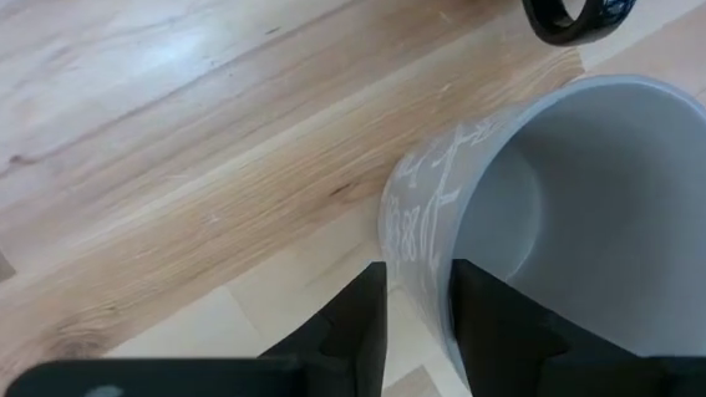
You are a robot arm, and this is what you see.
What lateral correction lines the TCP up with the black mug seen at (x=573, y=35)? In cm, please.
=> right: 6.4
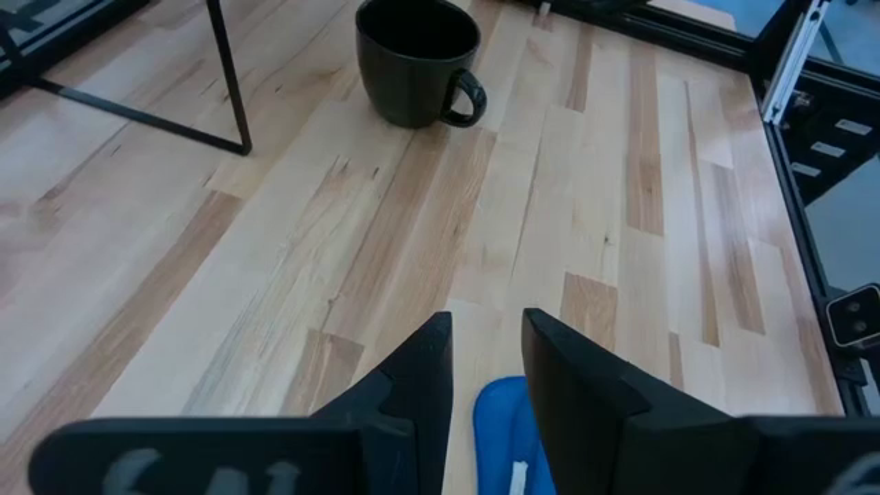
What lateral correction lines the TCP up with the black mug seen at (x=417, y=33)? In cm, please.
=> left: 3.8
